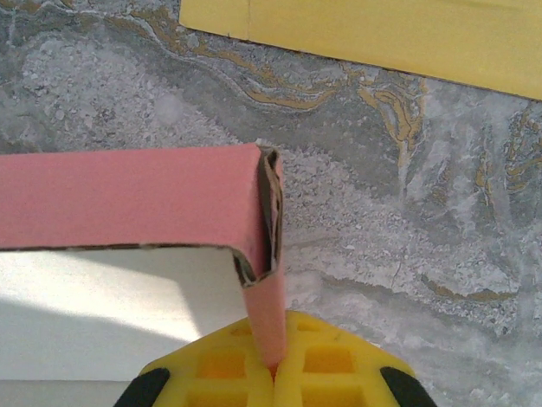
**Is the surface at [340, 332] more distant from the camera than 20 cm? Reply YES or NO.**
NO.

